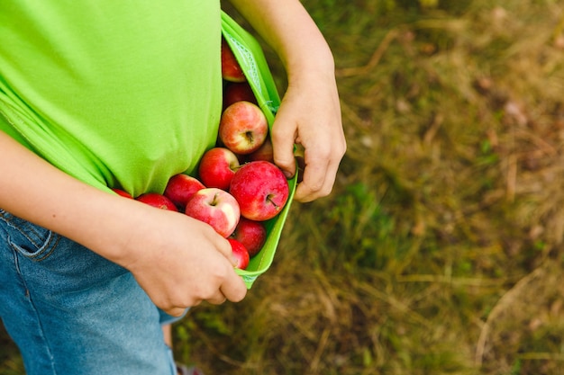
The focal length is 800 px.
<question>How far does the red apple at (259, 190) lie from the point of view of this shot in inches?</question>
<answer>It's roughly 31.4 inches from the lens.</answer>
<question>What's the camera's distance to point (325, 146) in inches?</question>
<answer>Somewhere near 32.1 inches.</answer>
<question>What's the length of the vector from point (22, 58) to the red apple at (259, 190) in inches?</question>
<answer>My estimate is 10.2 inches.</answer>
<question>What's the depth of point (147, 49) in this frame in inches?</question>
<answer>27.4 inches from the camera.</answer>
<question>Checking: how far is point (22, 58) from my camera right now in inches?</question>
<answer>Around 26.2 inches.</answer>
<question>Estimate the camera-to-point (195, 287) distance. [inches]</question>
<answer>28.1 inches.</answer>
